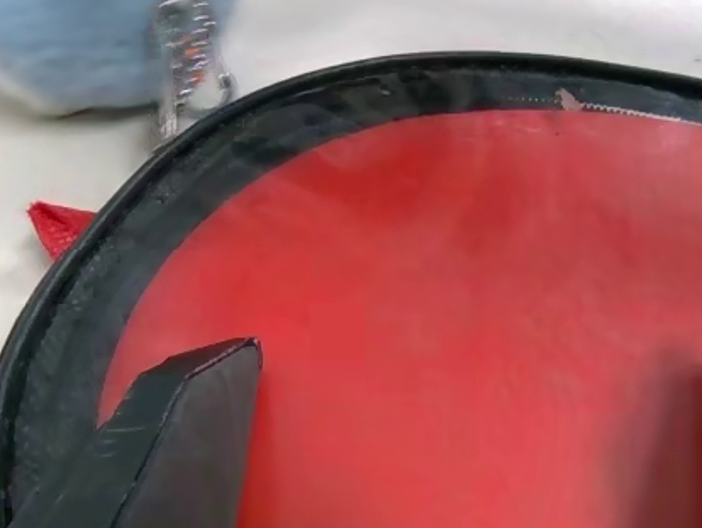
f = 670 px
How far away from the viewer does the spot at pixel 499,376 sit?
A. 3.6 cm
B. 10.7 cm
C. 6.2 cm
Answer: B.
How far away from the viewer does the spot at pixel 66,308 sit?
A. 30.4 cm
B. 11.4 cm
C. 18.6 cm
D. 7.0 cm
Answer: B.
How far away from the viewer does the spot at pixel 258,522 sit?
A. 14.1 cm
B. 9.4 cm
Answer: B.
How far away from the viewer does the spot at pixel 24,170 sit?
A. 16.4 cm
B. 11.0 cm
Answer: A.
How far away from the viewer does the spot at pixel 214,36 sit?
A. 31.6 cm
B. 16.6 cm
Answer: B.
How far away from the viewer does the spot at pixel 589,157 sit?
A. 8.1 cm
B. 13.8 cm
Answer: B.
